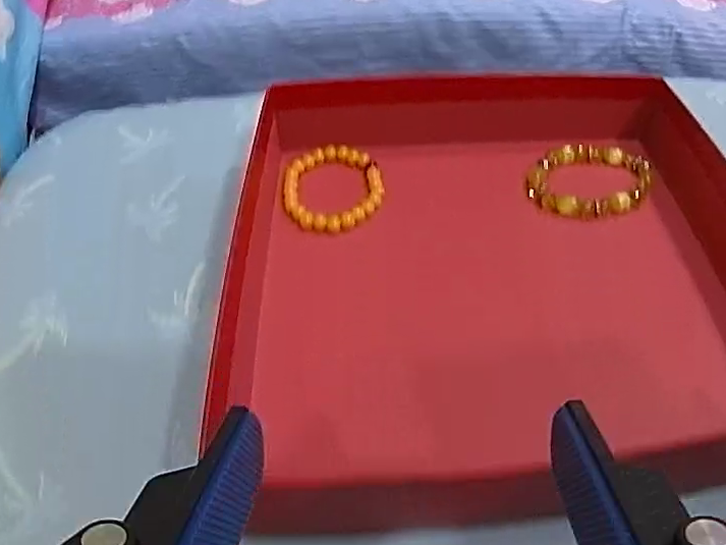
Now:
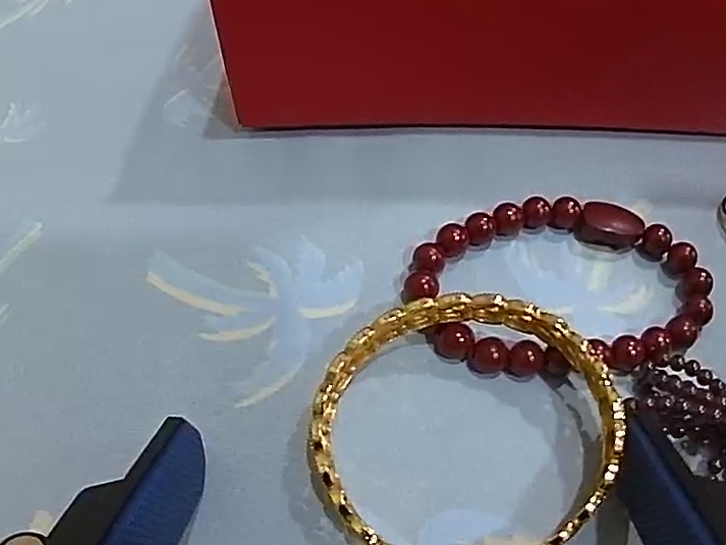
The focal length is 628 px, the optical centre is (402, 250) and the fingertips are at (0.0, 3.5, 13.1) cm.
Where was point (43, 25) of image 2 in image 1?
[46, 363]
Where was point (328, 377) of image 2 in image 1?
out of view
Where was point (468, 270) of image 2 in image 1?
out of view
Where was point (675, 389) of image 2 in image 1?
out of view
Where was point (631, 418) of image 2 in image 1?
out of view
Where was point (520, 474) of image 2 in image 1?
out of view
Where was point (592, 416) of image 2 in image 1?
out of view
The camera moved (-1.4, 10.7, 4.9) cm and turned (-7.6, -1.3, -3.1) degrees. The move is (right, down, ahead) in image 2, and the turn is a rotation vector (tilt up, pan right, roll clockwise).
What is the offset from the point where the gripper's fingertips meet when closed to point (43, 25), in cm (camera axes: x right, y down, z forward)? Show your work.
Same point in image 1: (46, 363)
Lens distortion: too large to triangulate
Depth by eye ≈ 21.9 cm
Right of the camera ≈ -15.0 cm
Down from the camera ≈ -9.4 cm
Offset = (right, down, depth) - fingertips = (-15.0, -9.4, 21.9) - (0.0, 3.5, 13.1) = (-15.0, -12.9, 8.8) cm
Between the fingers? no
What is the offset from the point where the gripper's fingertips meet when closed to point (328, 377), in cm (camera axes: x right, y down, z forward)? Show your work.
Same point in image 1: out of view, so can't triangulate
Depth by eye ≈ 12.0 cm
Right of the camera = (x - centre x) * depth / focal length = (328 - 402) * 12.0 / 628 = -1.4 cm
Down from the camera = (y - centre y) * depth / focal length = (377 - 250) * 12.0 / 628 = 2.4 cm
Offset = (right, down, depth) - fingertips = (-1.4, 2.4, 12.0) - (0.0, 3.5, 13.1) = (-1.4, -1.1, -1.1) cm
Between the fingers? maybe
